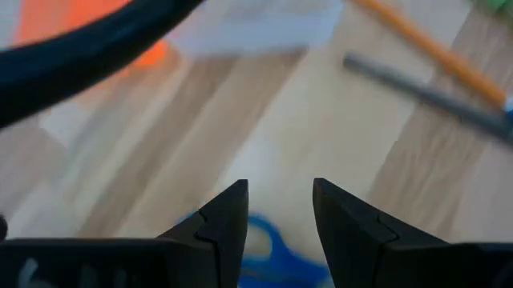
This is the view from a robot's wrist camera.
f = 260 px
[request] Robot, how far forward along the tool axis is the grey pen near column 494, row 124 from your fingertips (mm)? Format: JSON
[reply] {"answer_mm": 57}
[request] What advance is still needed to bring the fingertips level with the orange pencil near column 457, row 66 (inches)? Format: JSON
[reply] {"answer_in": 3.3}
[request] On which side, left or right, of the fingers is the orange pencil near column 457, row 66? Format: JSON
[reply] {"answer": "right"}
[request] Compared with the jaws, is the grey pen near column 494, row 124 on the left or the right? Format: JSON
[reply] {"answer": "right"}
